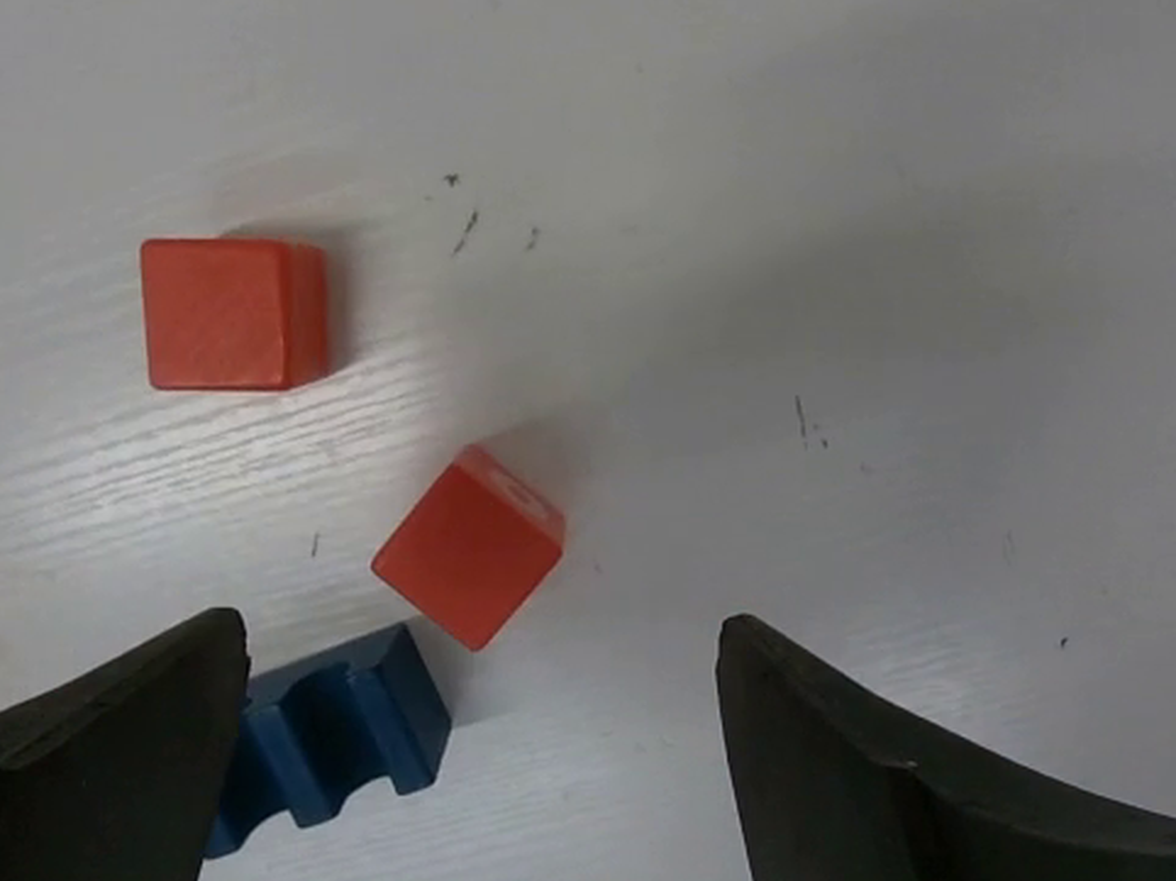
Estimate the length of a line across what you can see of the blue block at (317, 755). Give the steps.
Physical size ≈ 3.5 cm
Edge pixels: (287, 667), (336, 812)
Size in the image = √((336 - 287)² + (812 - 667)²) = 153 px
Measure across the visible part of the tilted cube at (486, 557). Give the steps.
Physical size ≈ 2.9 cm
Edge pixels: (420, 503), (531, 594)
Size in the image = √((531 - 420)² + (594 - 503)²) = 144 px
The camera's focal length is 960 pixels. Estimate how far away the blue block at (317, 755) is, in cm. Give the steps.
Depth = focal length × physical size / size in the image = 960 × 3.5 / 153 = 22.0 cm
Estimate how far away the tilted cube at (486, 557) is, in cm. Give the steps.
Depth = focal length × physical size / size in the image = 960 × 2.9 / 144 = 19.3 cm
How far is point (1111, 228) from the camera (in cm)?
19.8
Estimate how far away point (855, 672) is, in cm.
22.5
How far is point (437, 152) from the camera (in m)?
0.206
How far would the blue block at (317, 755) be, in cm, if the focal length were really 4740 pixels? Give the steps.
Depth = focal length × physical size / size in the image = 4740 × 3.5 / 153 = 108.4 cm
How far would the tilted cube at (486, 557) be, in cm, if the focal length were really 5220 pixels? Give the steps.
Depth = focal length × physical size / size in the image = 5220 × 2.9 / 144 = 105.1 cm
